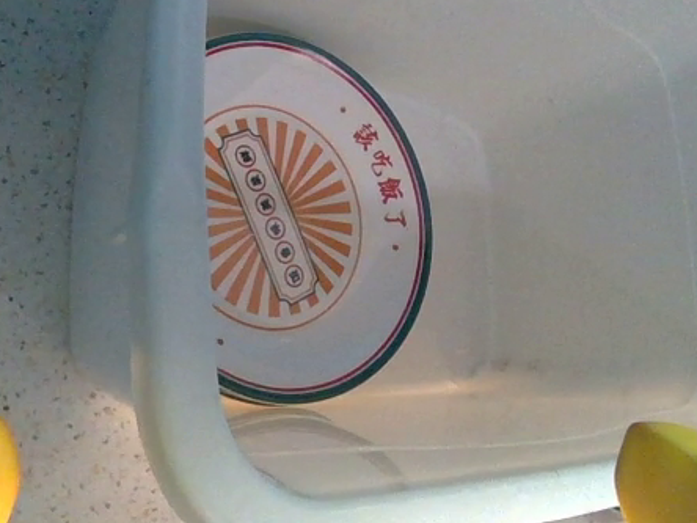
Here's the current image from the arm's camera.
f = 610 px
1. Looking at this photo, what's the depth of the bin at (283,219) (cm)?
The camera is 30.2 cm from the bin at (283,219).
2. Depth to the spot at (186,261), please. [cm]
About 11.7 cm.
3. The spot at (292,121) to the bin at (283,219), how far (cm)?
Straight line: 5.2 cm.
